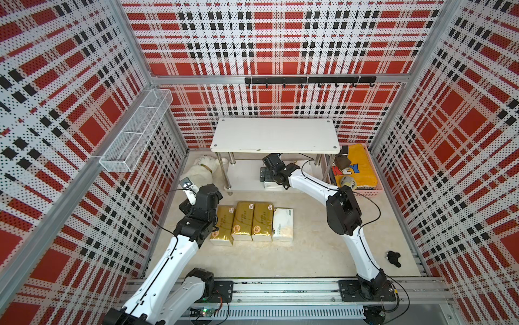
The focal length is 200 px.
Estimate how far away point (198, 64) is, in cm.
88.0
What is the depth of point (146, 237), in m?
0.90
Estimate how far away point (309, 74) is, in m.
0.91
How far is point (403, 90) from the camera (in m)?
0.95
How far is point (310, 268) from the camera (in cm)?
81.1
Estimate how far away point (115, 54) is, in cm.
72.5
